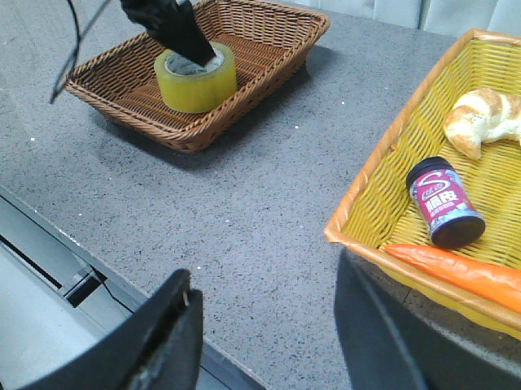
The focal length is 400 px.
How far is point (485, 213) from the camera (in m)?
0.406
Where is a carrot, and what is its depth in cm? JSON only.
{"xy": [496, 283], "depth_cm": 31.5}
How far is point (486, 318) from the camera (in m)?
0.295
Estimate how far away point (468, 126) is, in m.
0.441
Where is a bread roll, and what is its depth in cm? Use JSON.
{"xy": [485, 115], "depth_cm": 44.1}
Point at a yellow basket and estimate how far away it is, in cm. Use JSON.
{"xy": [375, 215], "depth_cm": 37.8}
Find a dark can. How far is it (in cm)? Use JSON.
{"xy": [454, 223], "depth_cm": 34.8}
